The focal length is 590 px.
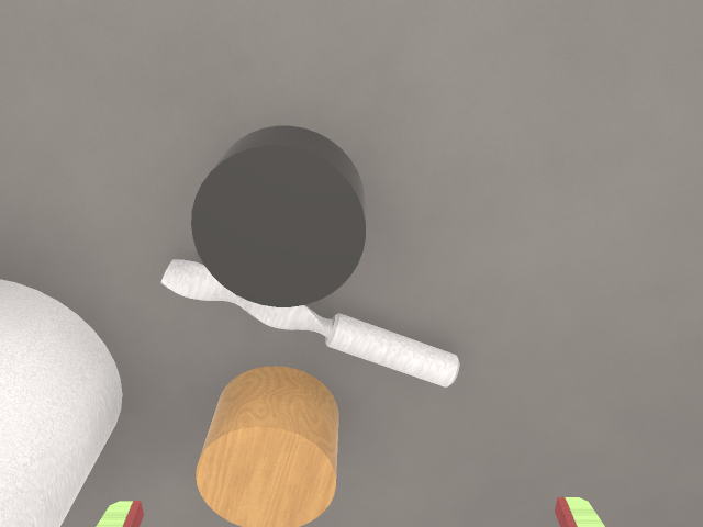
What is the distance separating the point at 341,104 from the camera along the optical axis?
177 millimetres

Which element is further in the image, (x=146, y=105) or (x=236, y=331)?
(x=236, y=331)

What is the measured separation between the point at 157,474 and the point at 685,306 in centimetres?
20.9

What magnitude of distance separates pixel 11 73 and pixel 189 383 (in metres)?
0.12

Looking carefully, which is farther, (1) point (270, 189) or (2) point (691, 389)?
(2) point (691, 389)

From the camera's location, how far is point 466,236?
0.638 feet

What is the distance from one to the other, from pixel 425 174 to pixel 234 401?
0.329ft

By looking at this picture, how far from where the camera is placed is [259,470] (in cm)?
19.5

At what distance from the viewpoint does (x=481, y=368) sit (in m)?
0.22

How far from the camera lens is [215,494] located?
0.657 ft

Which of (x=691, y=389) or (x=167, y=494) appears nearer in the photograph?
(x=691, y=389)

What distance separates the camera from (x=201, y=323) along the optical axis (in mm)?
210

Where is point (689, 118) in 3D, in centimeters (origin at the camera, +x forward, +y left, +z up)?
(17.7, -10.1, 4.3)

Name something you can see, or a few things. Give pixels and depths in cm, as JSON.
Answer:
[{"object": "cap", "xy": [281, 217], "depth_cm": 16.6}, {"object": "cylinder", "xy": [270, 449], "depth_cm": 19.1}]

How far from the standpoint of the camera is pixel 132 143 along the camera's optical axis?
0.598 ft

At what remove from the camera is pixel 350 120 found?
0.18 metres

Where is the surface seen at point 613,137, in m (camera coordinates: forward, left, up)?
(0.180, -0.079, 0.038)

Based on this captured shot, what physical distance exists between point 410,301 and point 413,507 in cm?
9.8
